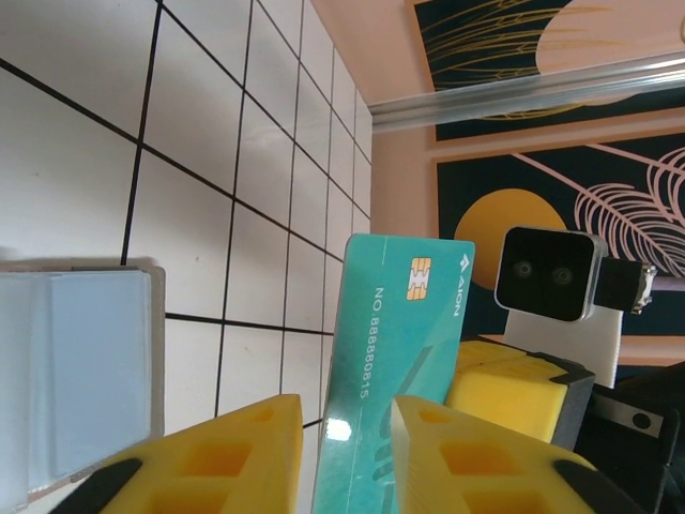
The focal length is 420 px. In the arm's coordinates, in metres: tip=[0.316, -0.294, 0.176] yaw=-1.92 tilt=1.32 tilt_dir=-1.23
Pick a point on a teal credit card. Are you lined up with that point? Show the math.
Teal credit card: pixel (405, 284)
Where the gripper would land, going straight down: (329, 412)
Gap right in the picture ~ 0.010 m
Gap up in the picture ~ 0.029 m
Picture right, in the arm's axes = (cos(yaw), sin(yaw)) = (cos(-1.92), sin(-1.92)) = (-0.342, -0.940)
Picture up, in the arm's axes = (-sin(yaw), cos(yaw)) = (0.940, -0.342)
Move = gap right * picture right + gap up * picture up = 0.010 * (-0.342, -0.940) + 0.029 * (0.940, -0.342) = (0.024, -0.019) m
Goal = tip + move = (0.316, -0.294) + (0.024, -0.019) = (0.340, -0.313) m
Length of the move = sqrt(0.024**2 + (-0.019)**2) = 0.031 m
Lined up (within 0.02 m)? 0.031 >= 0.02, so no
